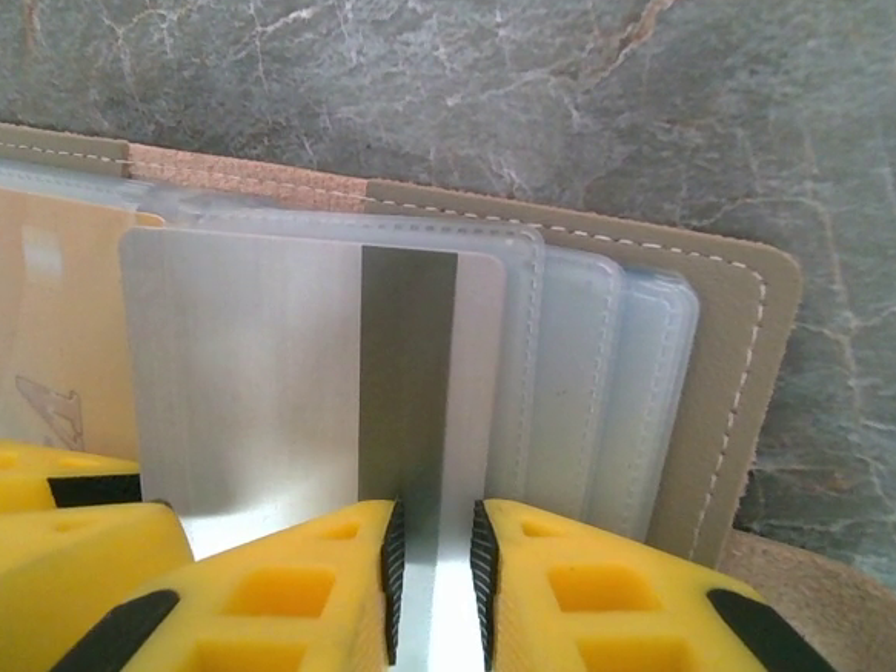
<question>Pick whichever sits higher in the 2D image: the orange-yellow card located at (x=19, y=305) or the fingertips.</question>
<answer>the orange-yellow card located at (x=19, y=305)</answer>
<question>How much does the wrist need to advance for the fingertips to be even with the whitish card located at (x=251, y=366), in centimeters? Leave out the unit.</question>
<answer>0.8</answer>
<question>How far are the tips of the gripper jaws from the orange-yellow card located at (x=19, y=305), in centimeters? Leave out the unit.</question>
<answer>8.7</answer>
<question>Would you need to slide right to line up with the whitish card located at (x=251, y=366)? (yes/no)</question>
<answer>no</answer>
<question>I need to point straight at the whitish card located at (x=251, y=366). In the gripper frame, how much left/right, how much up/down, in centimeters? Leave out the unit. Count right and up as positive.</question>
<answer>[-2.9, 2.4]</answer>
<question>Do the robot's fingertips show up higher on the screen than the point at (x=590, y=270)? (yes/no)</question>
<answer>no</answer>
